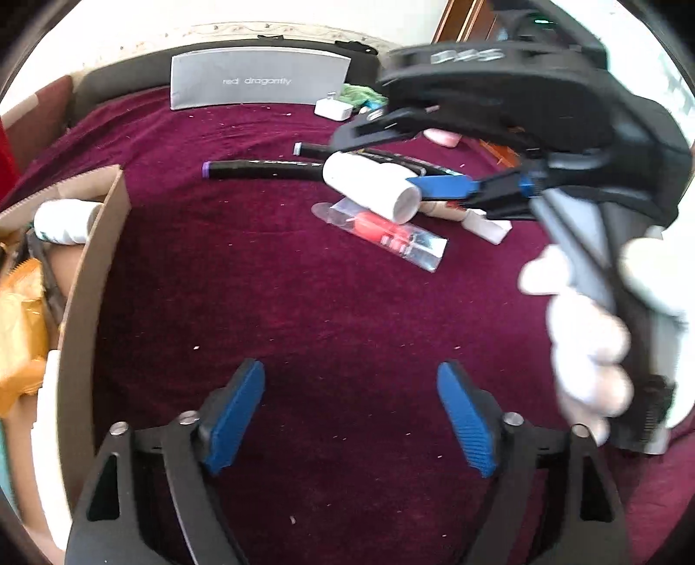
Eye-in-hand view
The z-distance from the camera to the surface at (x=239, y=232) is 168 mm.
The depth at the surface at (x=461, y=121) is 86 mm.
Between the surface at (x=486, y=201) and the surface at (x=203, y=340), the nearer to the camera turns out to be the surface at (x=203, y=340).
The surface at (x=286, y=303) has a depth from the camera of 146 mm.
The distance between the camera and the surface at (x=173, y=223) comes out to 158 mm.
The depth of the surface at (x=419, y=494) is 100 mm.
